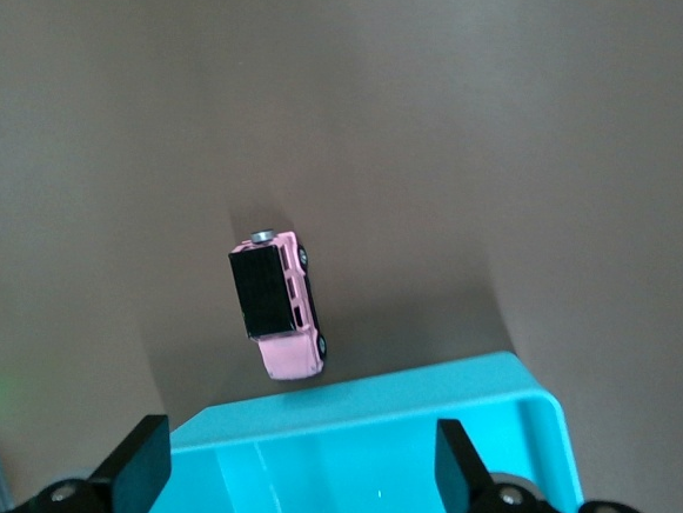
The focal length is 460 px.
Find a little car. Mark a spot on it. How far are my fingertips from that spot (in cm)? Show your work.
Where the fingertips would meet: at (306, 427), depth ≈ 16.4 cm
Little car: at (269, 262), depth ≈ 35.3 cm
Forward = object depth - fingertip depth = 35.3 - 16.4 = 18.9 cm
Right of the fingertips ≈ -4.1 cm
Down from the fingertips ≈ -5.9 cm
Total distance = √(forward² + right² + down²) = √(18.9² + (-4.1)² + (-5.9)²) = 20.2 cm
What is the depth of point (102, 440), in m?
0.472
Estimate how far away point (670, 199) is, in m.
0.334
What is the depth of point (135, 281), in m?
0.434
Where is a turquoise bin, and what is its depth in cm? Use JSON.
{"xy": [329, 462], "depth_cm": 42.1}
